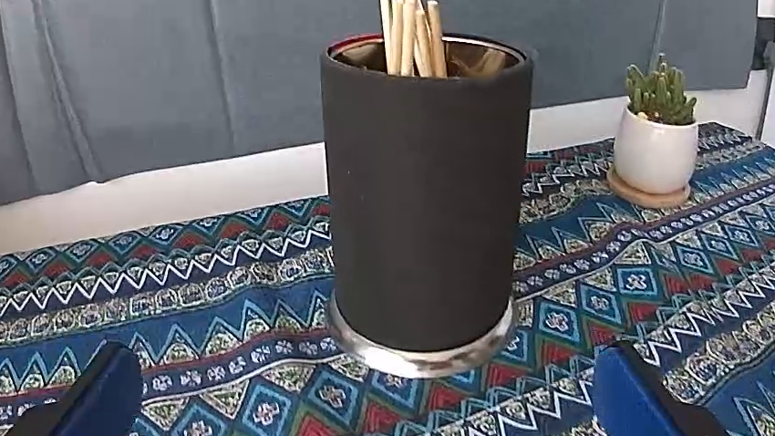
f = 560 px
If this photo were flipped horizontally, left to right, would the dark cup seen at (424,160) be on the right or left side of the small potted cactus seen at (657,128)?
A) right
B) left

A)

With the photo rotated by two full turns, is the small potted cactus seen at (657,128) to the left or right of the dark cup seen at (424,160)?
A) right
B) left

A)

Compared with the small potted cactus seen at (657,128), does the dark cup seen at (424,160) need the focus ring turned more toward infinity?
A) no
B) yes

A)

